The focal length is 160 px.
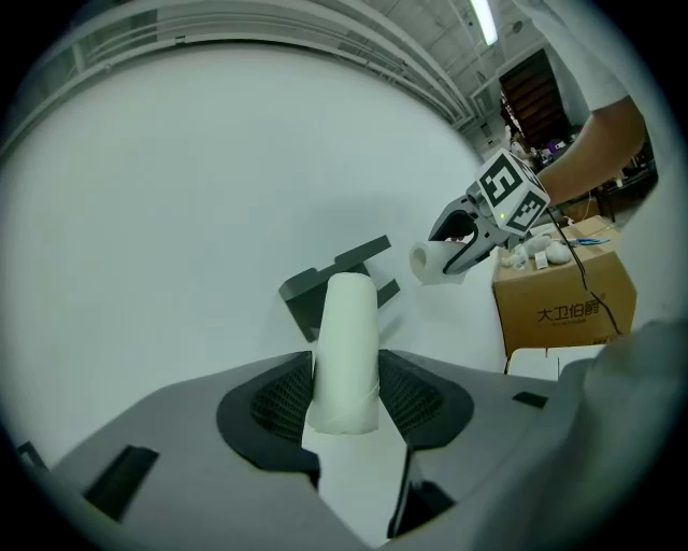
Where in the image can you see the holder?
[304,295]

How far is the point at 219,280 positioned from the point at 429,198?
2.285 ft

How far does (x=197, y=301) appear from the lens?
18.6 centimetres

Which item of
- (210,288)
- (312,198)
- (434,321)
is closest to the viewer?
(210,288)

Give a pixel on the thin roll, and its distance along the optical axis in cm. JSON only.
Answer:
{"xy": [346, 356], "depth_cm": 10.7}

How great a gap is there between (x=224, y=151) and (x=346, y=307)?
15.49 inches

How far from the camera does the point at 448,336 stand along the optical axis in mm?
436

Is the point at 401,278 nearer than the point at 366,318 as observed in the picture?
No

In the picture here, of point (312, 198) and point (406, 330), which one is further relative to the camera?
point (406, 330)

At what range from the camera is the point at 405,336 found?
35.1cm

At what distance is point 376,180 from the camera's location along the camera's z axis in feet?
1.40

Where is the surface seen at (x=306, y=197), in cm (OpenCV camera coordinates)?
(-7.8, -15.4, 30.7)

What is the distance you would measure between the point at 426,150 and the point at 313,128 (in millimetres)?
724

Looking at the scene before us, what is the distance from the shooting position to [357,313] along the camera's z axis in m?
0.12

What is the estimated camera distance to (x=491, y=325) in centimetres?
65.4

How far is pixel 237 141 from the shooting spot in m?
0.26

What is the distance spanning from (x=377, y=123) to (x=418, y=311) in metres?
0.78

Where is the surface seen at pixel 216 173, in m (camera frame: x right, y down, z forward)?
(-0.242, -0.187, 0.229)

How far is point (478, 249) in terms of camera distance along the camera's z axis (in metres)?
0.20
